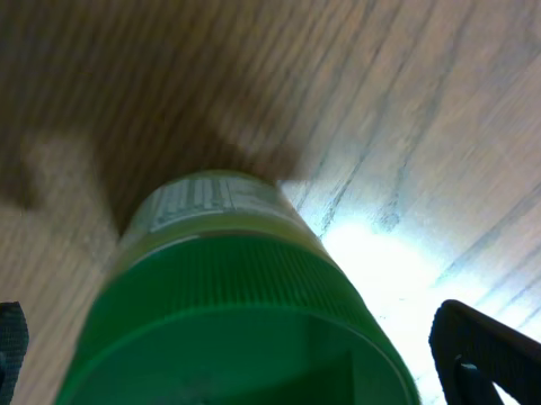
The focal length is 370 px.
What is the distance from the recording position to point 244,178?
126mm

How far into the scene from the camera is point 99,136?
0.121m

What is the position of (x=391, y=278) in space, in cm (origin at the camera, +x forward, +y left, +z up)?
(16.2, -5.1, -3.2)

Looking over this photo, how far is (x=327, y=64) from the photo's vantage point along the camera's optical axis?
5.07 inches

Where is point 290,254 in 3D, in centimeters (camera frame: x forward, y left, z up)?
(6.9, -0.3, -1.0)

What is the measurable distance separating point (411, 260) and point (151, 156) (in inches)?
4.51

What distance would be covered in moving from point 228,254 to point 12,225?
10.4 cm

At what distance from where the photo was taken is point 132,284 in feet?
0.208

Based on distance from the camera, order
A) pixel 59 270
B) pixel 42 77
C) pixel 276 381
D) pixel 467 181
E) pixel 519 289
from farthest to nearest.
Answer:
pixel 519 289, pixel 467 181, pixel 59 270, pixel 42 77, pixel 276 381

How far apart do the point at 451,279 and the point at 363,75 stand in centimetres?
9.8

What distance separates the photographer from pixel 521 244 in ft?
0.555

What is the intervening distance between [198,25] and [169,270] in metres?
0.088

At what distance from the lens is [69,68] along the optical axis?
11.2cm

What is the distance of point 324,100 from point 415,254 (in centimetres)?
7.7

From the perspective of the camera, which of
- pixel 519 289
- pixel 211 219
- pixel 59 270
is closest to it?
pixel 211 219

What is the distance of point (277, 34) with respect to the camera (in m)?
0.122

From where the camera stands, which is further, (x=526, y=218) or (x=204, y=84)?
(x=526, y=218)

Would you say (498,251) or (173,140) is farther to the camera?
(498,251)

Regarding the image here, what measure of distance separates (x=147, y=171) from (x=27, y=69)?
50mm

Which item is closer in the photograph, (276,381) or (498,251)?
(276,381)

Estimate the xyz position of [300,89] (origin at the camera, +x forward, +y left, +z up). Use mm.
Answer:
(130, -10, 40)

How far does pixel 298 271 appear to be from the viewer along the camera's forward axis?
0.064 metres

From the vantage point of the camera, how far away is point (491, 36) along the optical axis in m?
0.137
